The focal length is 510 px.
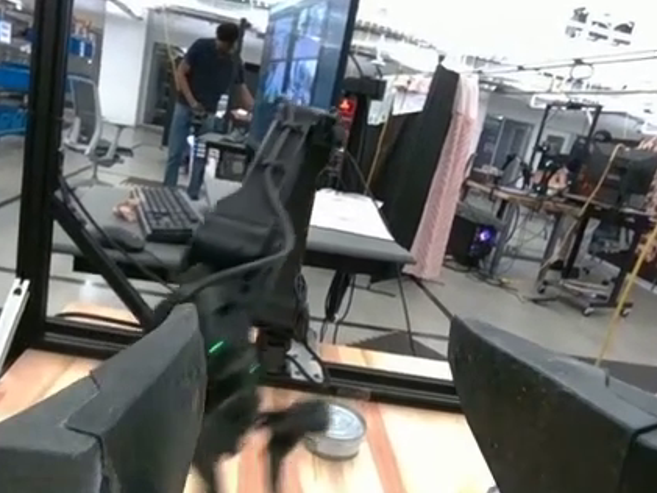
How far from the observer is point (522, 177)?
549.3 centimetres

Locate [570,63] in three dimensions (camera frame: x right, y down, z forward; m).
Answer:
(2.400, -1.830, 5.252)

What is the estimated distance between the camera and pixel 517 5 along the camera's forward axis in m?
5.088

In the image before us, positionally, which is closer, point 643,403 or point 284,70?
point 643,403

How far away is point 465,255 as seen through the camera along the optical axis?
5.469 metres

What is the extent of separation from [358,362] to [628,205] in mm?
4731

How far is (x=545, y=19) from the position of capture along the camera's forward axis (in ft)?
16.806

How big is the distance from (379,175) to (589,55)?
2.822 metres

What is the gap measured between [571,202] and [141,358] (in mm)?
5380

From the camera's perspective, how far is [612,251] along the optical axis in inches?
213.61

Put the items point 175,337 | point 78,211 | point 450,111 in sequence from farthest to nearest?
point 450,111 → point 78,211 → point 175,337

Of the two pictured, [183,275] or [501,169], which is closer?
[183,275]

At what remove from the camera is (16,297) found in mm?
665

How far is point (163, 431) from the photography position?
3.08 inches

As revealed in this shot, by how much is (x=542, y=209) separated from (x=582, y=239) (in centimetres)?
53.1

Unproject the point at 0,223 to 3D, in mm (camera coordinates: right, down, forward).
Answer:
(-2361, -163, 3454)

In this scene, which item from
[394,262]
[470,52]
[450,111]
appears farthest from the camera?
[470,52]

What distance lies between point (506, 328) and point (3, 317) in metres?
3.807

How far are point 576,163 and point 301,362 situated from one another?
480.9cm

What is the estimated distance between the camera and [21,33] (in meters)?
4.728

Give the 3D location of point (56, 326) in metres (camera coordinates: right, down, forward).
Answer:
(-0.422, 0.125, 0.753)

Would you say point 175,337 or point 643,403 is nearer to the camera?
point 643,403

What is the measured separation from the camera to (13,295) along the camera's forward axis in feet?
2.182
